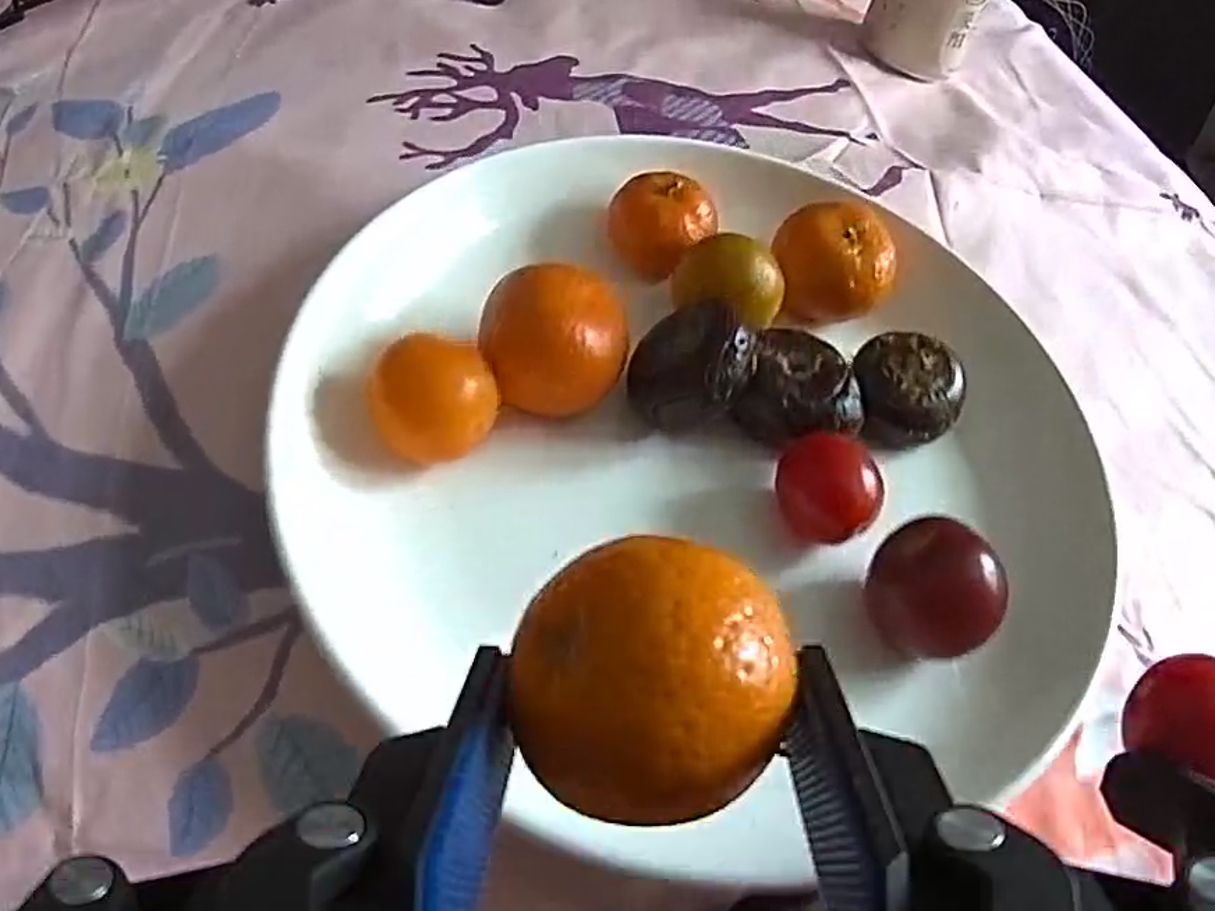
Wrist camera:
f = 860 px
Question: Moving a pointer leftward across the image, is the red tomato near (1192, 711) reached after the partly hidden orange fruit near (649, 667)?
Answer: no

Question: Suppose the robot is aiming for the partly hidden orange fruit near (649, 667) but is positioned above the red tomato near (1192, 711) by mistake. To fix this, should it move left or right?
Answer: left

